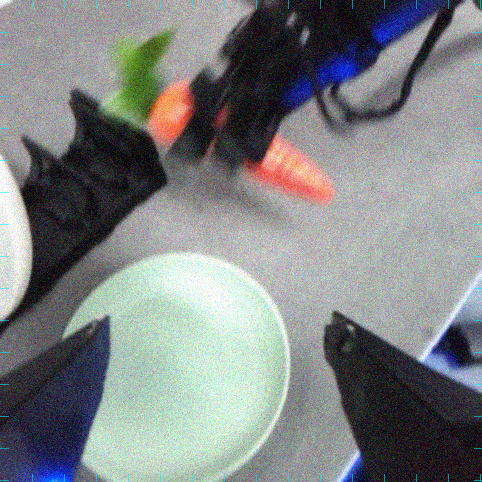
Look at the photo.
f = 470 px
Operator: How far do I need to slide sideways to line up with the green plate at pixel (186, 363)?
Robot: Something like 2.9 centimeters to the left.
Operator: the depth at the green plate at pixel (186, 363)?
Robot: 41.3 centimeters.
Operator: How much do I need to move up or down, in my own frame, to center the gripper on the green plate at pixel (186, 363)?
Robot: 17.9 centimeters down relative to the gripper axis.
